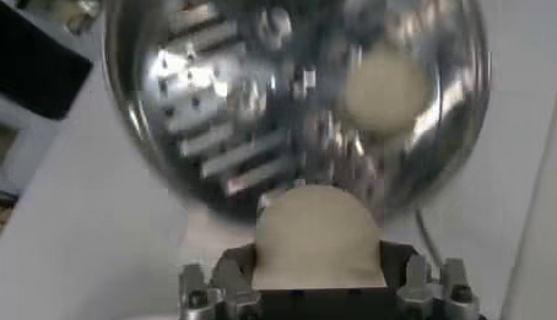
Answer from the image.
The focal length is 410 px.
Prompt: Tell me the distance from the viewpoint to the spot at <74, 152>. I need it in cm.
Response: 49.0cm

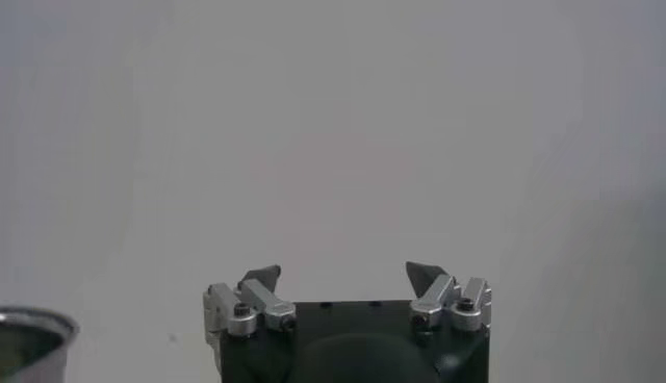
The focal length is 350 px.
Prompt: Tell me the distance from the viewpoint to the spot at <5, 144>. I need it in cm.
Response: 50.5cm

